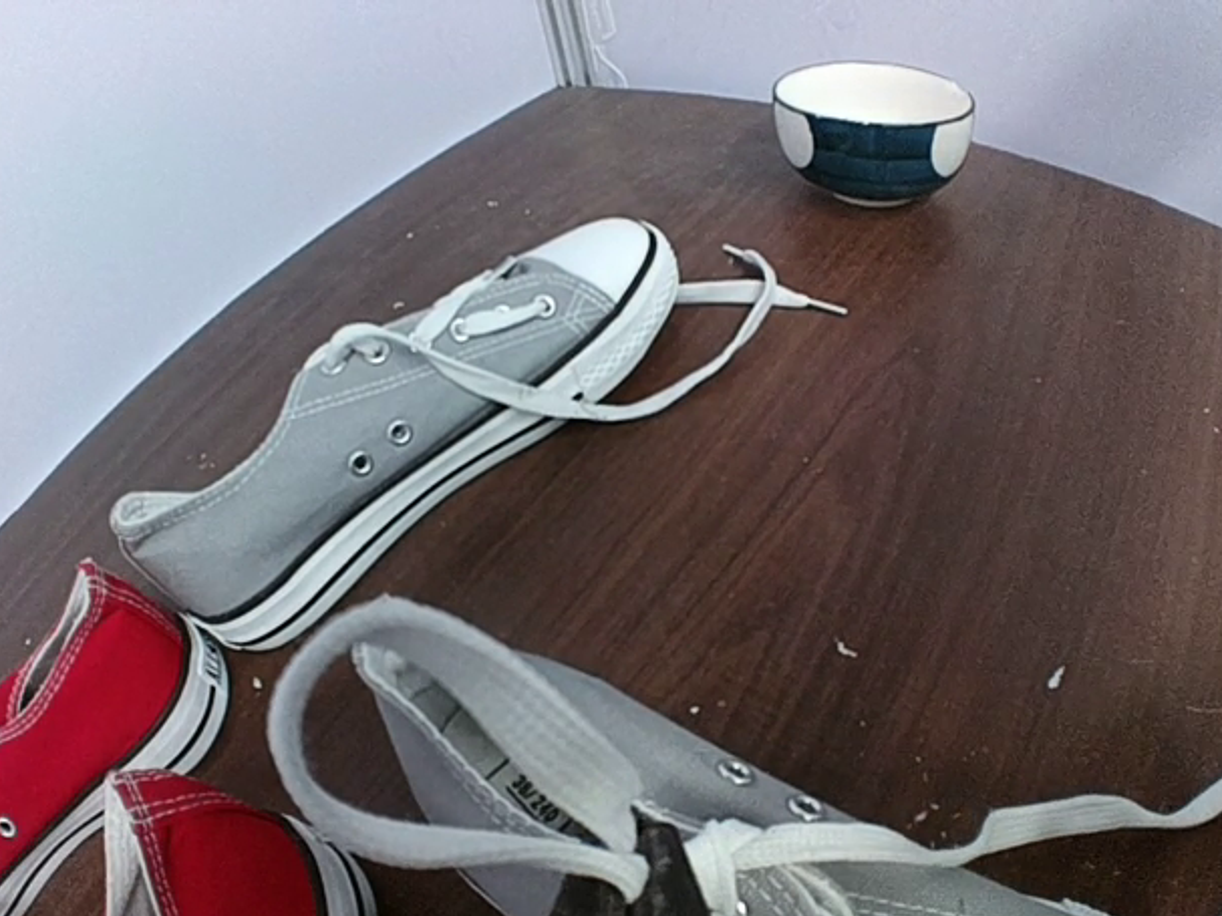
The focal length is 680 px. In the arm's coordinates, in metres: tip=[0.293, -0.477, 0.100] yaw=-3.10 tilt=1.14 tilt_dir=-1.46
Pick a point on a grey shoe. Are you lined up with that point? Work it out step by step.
Grey shoe: at (401, 411)
Where the gripper would land, going straight down: (683, 911)
Offset right in the picture ≈ -0.085 m
Offset up in the picture ≈ 0.149 m
Picture right, in the arm's axes = (cos(yaw), sin(yaw)) = (cos(-3.10), sin(-3.10)) = (-0.999, -0.042)
Picture up, in the arm's axes = (-sin(yaw), cos(yaw)) = (0.042, -0.999)
Move = offset right × picture right + offset up × picture up = -0.085 × (-0.999, -0.042) + 0.149 × (0.042, -0.999) = (0.091, -0.145) m
Target = tip + move = (0.293, -0.477) + (0.091, -0.145) = (0.384, -0.622) m
Distance to move = √(0.091² + (-0.145)²) = 0.171 m
Lined up (within 0.02 m)? 0.171 ≥ 0.02, so no
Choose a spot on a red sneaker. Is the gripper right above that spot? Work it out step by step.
Red sneaker: at (214, 880)
Where the gripper would land, going straight down: (683, 911)
Offset right in the picture ≈ -0.109 m
Offset up in the picture ≈ -0.007 m (measured parallel to the ground, though from here the point appears above the landing spot)
Picture right, in the arm's axes = (cos(yaw), sin(yaw)) = (cos(-3.10), sin(-3.10)) = (-0.999, -0.042)
Picture up, in the arm's axes = (-sin(yaw), cos(yaw)) = (0.042, -0.999)
Move = offset right × picture right + offset up × picture up = -0.109 × (-0.999, -0.042) + (-0.007) × (0.042, -0.999) = (0.109, 0.012) m
Target = tip + move = (0.293, -0.477) + (0.109, 0.012) = (0.402, -0.465) m
Distance to move = √(0.109² + 0.012²) = 0.110 m
Lined up (within 0.02 m)? 0.110 ≥ 0.02, so no
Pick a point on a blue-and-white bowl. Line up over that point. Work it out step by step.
Blue-and-white bowl: at (872, 131)
Where the gripper would land, going straight down: (683, 911)
Offset right in the picture ≈ 0.119 m
Offset up in the picture ≈ 0.301 m
Picture right, in the arm's axes = (cos(yaw), sin(yaw)) = (cos(-3.10), sin(-3.10)) = (-0.999, -0.042)
Picture up, in the arm's axes = (-sin(yaw), cos(yaw)) = (0.042, -0.999)
Move = offset right × picture right + offset up × picture up = 0.119 × (-0.999, -0.042) + 0.301 × (0.042, -0.999) = (-0.106, -0.306) m
Target = tip + move = (0.293, -0.477) + (-0.106, -0.306) = (0.187, -0.783) m
Distance to move = √((-0.106)² + (-0.306)²) = 0.324 m
Lined up already (within 0.02 m)? 0.324 ≥ 0.02, so no
